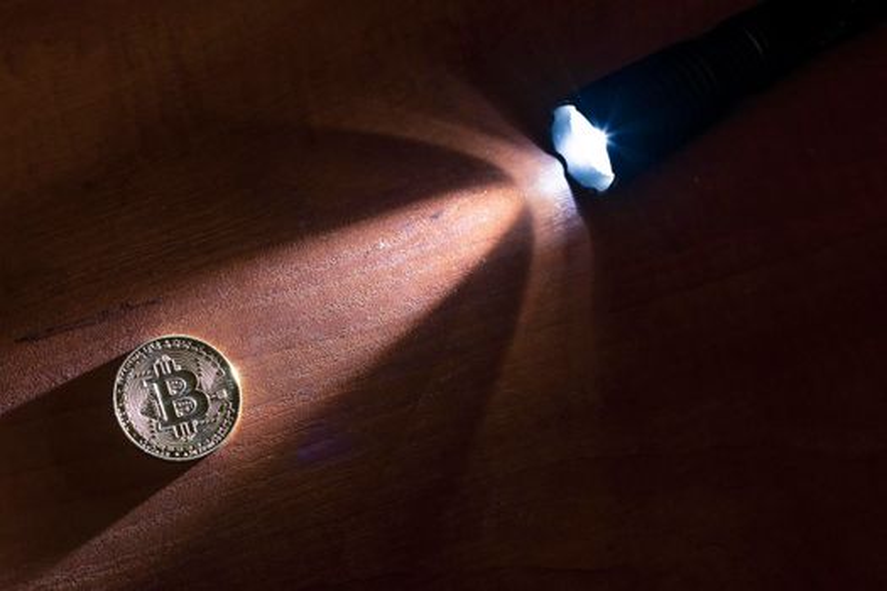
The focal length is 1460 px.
- What is the distance between the camera and the flashlight lens?
- 44.7 centimetres
- how far away is the bitcoin coin seen at 176,397 from the camera in this shot
- 45.1 centimetres
- Checking: how far is the point at 582,157 from my camera right now?
- 44.8 centimetres
- What depth would a depth sensor at the camera report for the point at 386,490?
- 45.1 centimetres
- Work out how far the flashlight lens seen at 582,149 is from the bitcoin coin seen at 176,397.
- 14.7 centimetres
- Estimate depth: the point at 274,88.
- 46.2 centimetres
